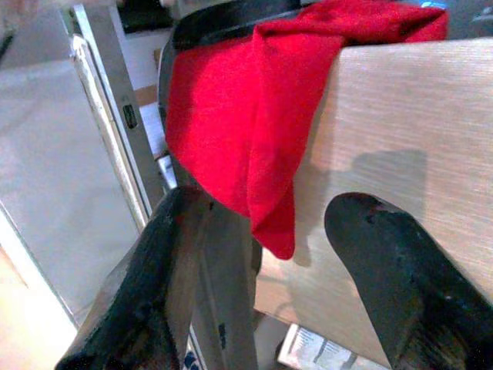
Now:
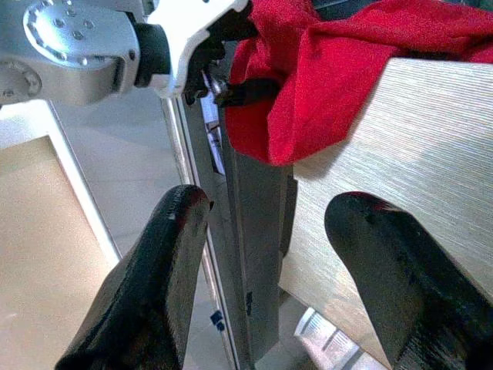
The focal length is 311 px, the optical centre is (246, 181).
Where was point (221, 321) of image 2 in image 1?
[195, 362]
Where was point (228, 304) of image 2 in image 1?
[200, 342]
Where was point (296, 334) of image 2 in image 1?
[282, 355]
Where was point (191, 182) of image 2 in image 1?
[144, 213]
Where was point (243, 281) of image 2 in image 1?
[213, 314]
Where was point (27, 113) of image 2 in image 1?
out of view
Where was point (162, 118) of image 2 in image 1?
[105, 146]
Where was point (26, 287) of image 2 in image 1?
out of view
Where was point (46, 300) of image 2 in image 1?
out of view
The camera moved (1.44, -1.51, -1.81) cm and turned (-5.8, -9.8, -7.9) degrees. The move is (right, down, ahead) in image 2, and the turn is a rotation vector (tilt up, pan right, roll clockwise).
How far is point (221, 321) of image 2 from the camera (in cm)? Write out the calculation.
In image 1: (195, 362)
Lens distortion: small
Corrected for the turn = (195, 362) rotated by (5.8, 9.8, 7.9) degrees = (229, 315)
Parallax in x = 229 - 221 = 8 px, too small to triangulate
Depth ≈ 60.3 cm
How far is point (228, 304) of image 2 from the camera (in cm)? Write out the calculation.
In image 1: (200, 342)
Lens distortion: small
Corrected for the turn = (200, 342) rotated by (5.8, 9.8, 7.9) degrees = (236, 298)
Parallax in x = 236 - 228 = 8 px, too small to triangulate
Depth ≈ 57.4 cm
